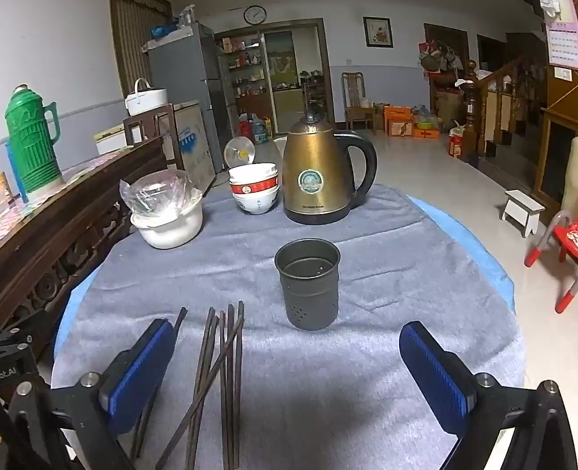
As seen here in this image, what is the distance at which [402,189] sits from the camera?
2151mm

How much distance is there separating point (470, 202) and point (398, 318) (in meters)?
2.015

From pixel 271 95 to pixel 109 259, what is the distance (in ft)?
14.607

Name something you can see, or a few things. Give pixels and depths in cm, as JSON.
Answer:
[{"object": "empty dark metal utensil holder", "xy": [309, 288], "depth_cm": 31.1}, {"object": "gold electric kettle", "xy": [318, 175], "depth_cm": 53.9}]

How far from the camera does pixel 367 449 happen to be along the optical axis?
0.204 m

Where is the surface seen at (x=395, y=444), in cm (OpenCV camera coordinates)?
(11.1, 21.4, 20.2)

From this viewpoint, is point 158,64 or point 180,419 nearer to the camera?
point 180,419

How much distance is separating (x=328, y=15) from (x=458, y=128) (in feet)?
9.154

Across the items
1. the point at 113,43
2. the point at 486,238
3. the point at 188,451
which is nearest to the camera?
the point at 188,451

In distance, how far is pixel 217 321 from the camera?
38.4 centimetres

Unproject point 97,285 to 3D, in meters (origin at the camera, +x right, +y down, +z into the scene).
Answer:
(-0.417, 0.108, 0.480)

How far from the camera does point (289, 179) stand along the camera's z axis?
1.879 ft

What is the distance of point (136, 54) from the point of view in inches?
82.40

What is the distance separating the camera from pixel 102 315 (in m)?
0.405

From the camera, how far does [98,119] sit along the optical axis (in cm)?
167.4

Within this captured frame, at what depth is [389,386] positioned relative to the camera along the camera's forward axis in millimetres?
264

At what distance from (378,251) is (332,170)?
0.620 feet

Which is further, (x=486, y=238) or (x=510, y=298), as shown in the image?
(x=486, y=238)
